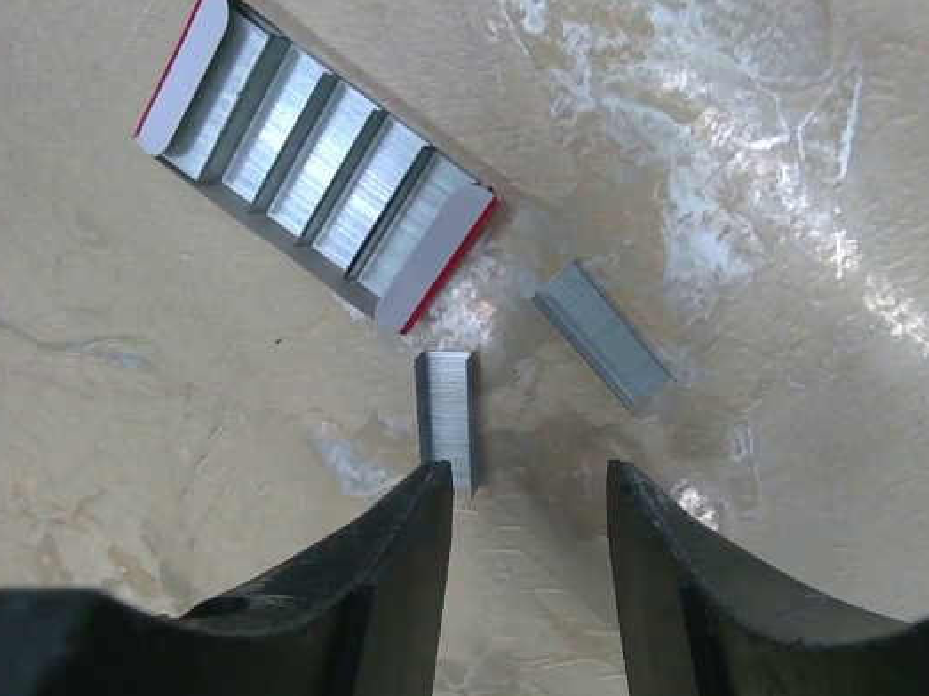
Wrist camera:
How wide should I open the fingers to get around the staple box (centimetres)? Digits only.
4.0
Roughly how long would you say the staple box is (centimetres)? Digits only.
7.2
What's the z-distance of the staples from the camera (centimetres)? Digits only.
17.1
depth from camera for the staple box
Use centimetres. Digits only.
15.7
